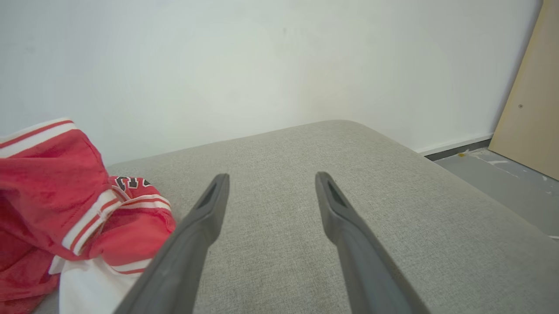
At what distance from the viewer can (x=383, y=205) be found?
0.813 ft

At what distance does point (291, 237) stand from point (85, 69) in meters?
0.604

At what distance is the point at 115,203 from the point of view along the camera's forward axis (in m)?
0.181

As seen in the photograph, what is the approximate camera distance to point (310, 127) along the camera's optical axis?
1.586 ft

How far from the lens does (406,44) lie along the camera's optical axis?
0.602 metres

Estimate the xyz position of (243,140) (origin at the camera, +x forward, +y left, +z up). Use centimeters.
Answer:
(44.4, 7.6, 7.0)

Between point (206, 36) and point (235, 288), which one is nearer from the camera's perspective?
point (235, 288)

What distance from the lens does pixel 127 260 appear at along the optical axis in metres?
0.172

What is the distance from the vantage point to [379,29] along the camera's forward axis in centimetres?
57.0

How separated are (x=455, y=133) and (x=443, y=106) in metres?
0.148

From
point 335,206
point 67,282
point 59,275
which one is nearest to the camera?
point 335,206

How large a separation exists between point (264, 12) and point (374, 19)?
0.971ft

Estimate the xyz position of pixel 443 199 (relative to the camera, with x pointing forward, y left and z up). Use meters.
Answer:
(0.245, -0.191, -0.031)

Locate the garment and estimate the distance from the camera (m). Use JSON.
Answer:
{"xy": [43, 178], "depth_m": 0.164}

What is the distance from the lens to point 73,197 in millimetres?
172

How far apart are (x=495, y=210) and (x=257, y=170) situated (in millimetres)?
290

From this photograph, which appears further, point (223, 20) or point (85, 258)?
point (223, 20)

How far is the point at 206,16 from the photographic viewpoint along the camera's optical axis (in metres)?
0.479
